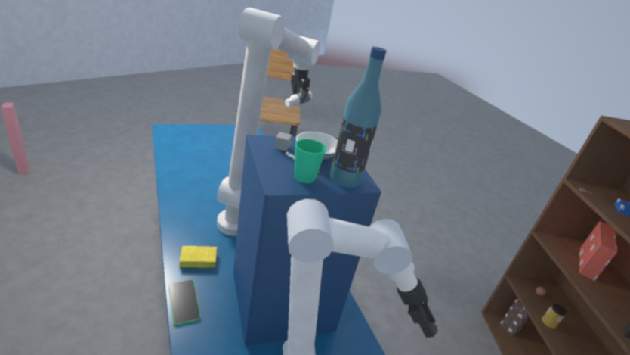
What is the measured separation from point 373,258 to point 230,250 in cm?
71.3

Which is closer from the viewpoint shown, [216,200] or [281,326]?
[281,326]

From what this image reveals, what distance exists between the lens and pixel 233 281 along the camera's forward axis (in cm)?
123.1

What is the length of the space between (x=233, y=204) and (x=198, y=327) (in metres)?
0.426

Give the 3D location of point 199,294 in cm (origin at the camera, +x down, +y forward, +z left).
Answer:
(35.5, 116.4, 35.1)

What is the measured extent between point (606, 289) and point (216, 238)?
1.588 m

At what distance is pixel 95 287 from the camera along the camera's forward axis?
187.0 cm

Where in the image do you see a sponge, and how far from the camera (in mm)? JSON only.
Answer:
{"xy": [198, 257], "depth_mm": 1244}

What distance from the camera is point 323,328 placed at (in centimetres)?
110.9

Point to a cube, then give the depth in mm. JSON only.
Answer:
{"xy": [282, 141], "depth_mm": 949}

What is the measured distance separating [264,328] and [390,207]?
2021mm

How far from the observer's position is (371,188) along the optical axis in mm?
882

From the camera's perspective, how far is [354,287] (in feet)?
7.110

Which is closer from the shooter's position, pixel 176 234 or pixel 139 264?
pixel 176 234

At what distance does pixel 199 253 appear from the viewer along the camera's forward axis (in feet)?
4.129

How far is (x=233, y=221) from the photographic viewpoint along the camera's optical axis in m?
1.401

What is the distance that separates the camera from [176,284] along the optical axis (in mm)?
1172

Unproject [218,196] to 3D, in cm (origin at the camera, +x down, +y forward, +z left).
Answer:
(6.6, 135.0, 33.9)

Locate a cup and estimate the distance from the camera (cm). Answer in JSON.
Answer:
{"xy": [308, 160], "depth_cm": 81.4}

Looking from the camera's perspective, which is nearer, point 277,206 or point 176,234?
point 277,206

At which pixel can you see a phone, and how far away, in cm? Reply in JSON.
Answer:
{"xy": [184, 302], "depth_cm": 112.3}
